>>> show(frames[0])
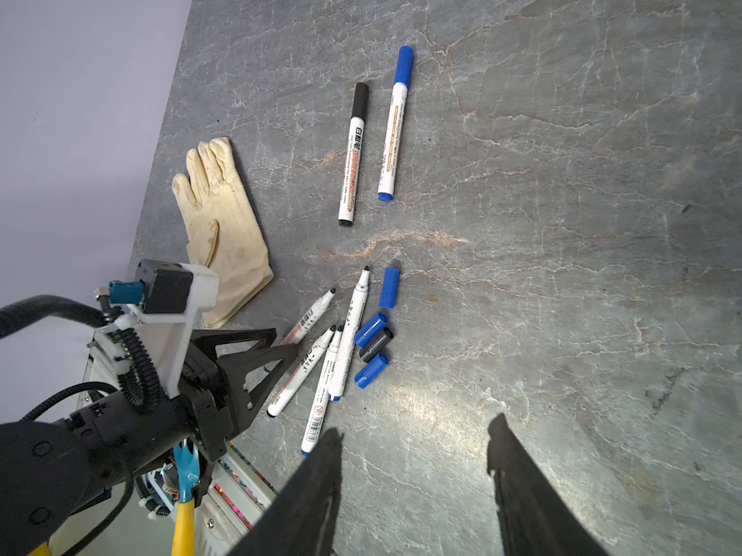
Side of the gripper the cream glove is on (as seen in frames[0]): left
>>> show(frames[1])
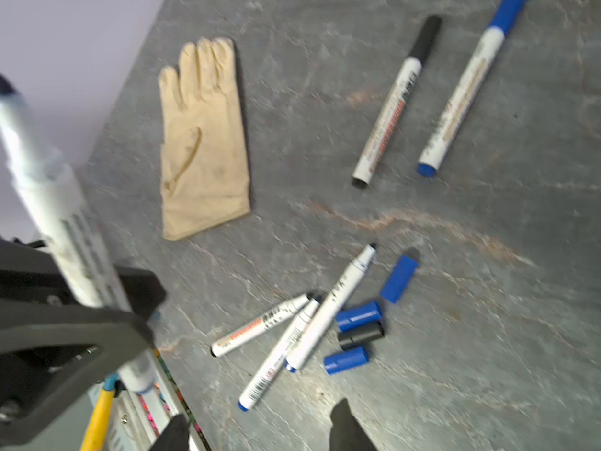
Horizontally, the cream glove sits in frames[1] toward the left.
